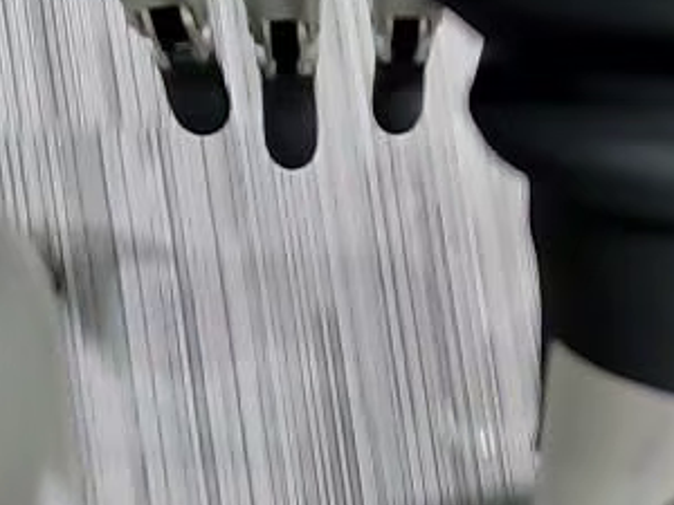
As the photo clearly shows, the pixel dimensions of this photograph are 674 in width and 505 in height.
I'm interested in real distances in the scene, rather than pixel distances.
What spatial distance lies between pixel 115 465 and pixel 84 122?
0.908 ft

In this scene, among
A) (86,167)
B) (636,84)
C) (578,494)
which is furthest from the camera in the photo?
(86,167)

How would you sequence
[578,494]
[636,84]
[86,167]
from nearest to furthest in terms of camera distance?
[636,84], [578,494], [86,167]

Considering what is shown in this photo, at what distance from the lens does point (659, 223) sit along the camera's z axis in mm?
56

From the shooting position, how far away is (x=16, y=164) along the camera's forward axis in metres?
0.54

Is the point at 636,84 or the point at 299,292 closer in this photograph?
the point at 636,84

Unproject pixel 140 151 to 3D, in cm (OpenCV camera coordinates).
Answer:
(-16.2, -8.3, 57.1)

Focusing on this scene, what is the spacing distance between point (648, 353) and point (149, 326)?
1.706 ft

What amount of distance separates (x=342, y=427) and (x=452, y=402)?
112mm

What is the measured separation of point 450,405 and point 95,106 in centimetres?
40.9

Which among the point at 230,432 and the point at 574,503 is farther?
the point at 230,432

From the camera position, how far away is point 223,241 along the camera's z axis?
0.58 meters

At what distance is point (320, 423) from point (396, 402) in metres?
0.07

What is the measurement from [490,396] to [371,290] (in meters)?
0.16

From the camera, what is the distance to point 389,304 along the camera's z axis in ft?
2.06

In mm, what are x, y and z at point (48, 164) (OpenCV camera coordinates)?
(-227, -69, 548)

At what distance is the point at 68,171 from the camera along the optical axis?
0.55m

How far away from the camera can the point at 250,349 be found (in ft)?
1.91

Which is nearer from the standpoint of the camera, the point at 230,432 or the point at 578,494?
the point at 578,494

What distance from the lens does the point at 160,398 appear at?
0.56 m

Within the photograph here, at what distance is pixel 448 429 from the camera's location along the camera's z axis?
633 mm

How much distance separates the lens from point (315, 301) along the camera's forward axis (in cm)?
60.5

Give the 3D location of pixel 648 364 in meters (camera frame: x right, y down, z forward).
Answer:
(0.036, 0.013, 0.077)
